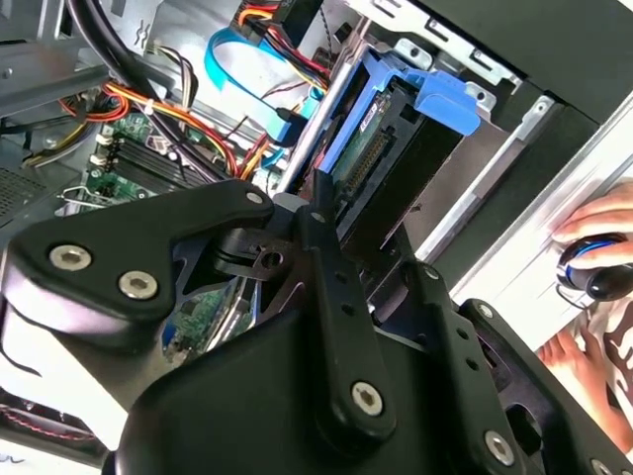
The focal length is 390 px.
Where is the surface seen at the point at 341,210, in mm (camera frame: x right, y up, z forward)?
(9, 9, 135)

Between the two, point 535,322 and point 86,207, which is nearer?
point 86,207

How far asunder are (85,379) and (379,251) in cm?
9.6

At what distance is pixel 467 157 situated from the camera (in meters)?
0.239

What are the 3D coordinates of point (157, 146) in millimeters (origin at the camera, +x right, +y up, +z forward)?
(-132, 74, 326)

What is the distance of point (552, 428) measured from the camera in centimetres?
8.9

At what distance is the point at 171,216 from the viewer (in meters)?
0.089

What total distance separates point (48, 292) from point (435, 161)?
4.18 inches

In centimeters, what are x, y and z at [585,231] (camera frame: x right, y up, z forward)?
(24.5, 0.4, 35.2)

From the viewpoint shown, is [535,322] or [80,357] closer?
[80,357]

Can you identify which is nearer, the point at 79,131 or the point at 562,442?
the point at 562,442

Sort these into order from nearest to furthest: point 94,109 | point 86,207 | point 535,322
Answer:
point 94,109, point 86,207, point 535,322

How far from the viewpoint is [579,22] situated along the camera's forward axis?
14.4cm

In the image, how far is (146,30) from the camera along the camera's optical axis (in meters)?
0.254

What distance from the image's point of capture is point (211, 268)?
105mm

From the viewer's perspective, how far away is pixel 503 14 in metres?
0.144

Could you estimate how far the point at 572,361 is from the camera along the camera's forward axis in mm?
571

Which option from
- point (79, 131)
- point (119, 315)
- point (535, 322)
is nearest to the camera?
point (119, 315)

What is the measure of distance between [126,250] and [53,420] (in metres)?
0.323

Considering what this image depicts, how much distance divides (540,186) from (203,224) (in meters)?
0.155

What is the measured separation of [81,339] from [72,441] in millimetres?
328

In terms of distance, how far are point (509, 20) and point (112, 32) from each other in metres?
0.193

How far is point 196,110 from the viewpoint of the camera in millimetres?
335
